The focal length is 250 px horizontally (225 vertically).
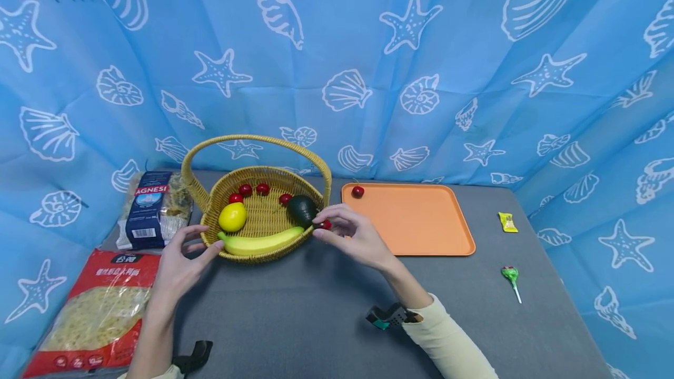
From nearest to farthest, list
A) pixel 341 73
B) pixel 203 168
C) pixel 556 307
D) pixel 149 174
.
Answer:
pixel 341 73, pixel 556 307, pixel 149 174, pixel 203 168

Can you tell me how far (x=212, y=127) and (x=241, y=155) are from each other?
0.101m

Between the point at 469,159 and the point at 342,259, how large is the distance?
422mm

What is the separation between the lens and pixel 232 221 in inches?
21.36

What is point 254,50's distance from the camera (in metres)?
0.419

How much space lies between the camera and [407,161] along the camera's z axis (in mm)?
635

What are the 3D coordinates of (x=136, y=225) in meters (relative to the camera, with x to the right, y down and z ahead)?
(-0.409, 0.086, 0.520)

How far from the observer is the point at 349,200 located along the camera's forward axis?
659 millimetres

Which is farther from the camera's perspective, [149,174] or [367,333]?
[149,174]

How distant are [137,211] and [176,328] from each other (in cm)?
27.5

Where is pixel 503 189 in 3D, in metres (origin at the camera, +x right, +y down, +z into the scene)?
(0.485, 0.004, 0.708)

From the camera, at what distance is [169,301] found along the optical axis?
374 millimetres

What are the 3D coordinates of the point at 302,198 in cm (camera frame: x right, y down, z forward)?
(-7.0, 2.5, 57.9)

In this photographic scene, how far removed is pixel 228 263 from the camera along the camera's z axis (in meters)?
0.528

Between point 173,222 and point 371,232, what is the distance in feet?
1.416

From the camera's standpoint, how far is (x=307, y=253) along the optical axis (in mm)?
560

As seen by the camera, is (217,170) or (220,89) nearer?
(220,89)

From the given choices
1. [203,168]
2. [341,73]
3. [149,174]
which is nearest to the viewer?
[341,73]

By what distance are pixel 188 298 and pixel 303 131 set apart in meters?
0.446

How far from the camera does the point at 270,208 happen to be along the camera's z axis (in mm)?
620

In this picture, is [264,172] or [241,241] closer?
[241,241]

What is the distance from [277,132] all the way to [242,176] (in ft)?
0.498

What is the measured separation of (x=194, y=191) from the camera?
46.8 cm
